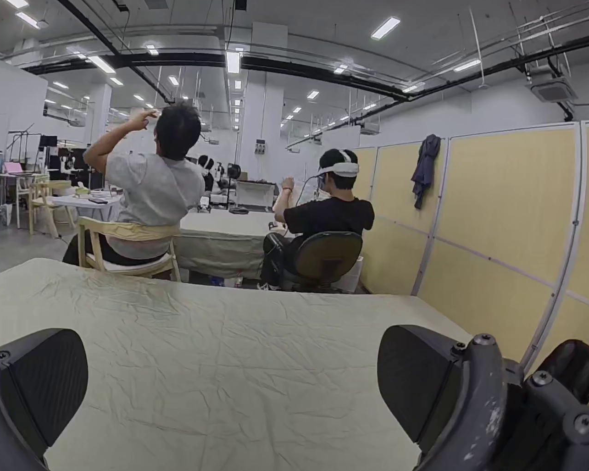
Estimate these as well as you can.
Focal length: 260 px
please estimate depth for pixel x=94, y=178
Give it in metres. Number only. 5.14
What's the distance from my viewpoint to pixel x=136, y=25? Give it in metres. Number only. 4.65
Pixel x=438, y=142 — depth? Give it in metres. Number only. 1.61
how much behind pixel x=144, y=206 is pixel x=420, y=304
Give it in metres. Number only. 0.18
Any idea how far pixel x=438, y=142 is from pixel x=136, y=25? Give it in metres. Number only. 7.99
